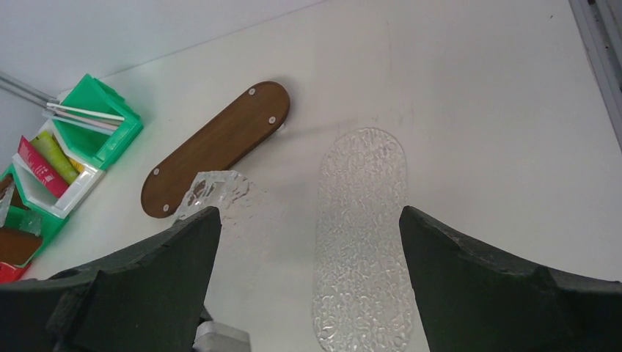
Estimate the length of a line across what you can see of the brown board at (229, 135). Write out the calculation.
True size: about 30.6 cm
Edge pixels: (143, 208), (285, 90)
Apparent size = sqrt((285 - 143)^2 + (208 - 90)^2) = 185 px
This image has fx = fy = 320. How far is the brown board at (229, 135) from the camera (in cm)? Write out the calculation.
Depth = focal length * true size / apparent size = 320 * 30.6 / 185 = 52.9 cm
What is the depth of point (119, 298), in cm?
7.0
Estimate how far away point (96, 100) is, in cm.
67.2
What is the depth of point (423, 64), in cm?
43.8
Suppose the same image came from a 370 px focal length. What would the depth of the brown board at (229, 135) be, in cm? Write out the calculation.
Depth = focal length * true size / apparent size = 370 * 30.6 / 185 = 61.2 cm
